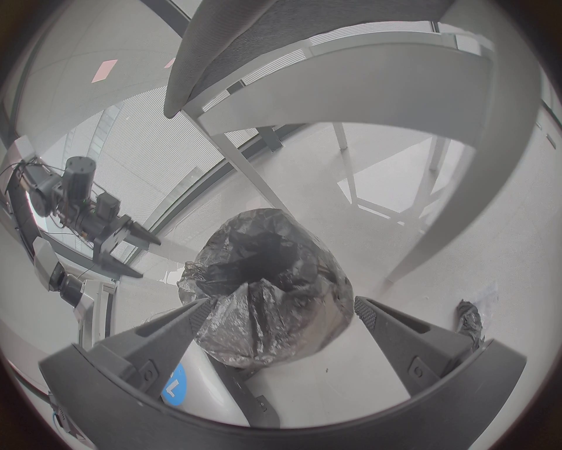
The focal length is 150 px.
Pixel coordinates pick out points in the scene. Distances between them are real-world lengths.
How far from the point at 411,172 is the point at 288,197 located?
42.6cm

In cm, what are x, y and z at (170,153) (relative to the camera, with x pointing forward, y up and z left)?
(75.9, 44.7, 67.5)

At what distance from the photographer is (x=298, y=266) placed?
172 millimetres

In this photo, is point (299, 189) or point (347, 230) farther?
point (299, 189)

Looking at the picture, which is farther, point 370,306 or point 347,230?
point 347,230

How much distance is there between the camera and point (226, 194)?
0.783m

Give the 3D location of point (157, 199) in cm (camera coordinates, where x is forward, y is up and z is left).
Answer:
(97.8, 20.3, 94.9)

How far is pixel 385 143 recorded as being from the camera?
444mm

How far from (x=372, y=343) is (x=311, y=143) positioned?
747 millimetres

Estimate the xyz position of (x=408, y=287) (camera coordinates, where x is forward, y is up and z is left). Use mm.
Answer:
(263, -138, -288)

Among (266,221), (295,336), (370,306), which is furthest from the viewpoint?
(266,221)

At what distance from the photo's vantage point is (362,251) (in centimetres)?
35.4

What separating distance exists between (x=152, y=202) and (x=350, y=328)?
1422 millimetres

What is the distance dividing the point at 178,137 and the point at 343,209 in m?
0.942

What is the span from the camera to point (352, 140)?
528mm

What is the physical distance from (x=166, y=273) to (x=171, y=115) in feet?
3.035

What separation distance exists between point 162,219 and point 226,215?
80.3cm

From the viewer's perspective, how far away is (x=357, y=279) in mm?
333

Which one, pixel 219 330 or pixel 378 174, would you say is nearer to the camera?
pixel 219 330

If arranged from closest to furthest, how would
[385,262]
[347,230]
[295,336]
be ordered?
[295,336], [385,262], [347,230]

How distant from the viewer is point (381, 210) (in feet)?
1.209

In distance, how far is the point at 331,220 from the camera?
43.6 cm

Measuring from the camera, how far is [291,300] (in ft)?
0.499
